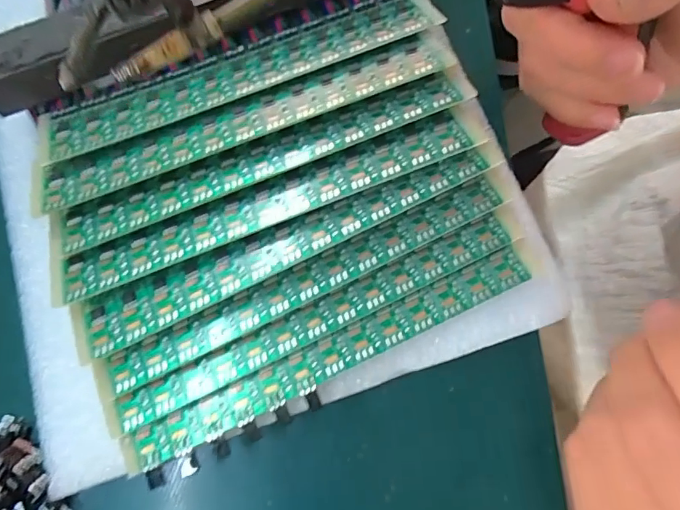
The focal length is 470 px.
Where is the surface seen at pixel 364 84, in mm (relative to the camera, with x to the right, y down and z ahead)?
(10, -65, 180)

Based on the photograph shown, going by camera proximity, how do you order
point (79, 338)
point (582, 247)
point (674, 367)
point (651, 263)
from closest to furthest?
point (674, 367)
point (79, 338)
point (651, 263)
point (582, 247)

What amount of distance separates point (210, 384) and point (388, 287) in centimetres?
7.4

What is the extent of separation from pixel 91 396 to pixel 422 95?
17.2cm

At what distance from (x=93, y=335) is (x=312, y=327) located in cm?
7.7

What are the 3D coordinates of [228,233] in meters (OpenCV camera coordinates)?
(-0.040, -0.008, 0.170)

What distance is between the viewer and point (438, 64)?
180mm

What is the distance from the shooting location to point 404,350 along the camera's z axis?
0.581 feet

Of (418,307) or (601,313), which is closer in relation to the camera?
(418,307)

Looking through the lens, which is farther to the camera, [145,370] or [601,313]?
[601,313]

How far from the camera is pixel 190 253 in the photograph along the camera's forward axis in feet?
0.554

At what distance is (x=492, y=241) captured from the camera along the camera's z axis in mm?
178

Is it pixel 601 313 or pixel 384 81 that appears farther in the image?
pixel 601 313

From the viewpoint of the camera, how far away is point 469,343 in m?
0.177

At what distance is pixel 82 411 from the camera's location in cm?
17.8

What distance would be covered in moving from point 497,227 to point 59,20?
19.3 cm

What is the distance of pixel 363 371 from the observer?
0.176 metres

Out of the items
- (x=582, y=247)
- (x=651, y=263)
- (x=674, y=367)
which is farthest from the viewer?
(x=582, y=247)

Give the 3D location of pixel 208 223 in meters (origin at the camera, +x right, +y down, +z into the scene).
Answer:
(-0.048, -0.012, 0.173)

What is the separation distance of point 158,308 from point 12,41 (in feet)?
0.404

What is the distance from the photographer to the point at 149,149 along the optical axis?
0.178 m

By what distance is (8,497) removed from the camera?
0.176 metres

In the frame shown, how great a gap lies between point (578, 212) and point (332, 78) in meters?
0.244
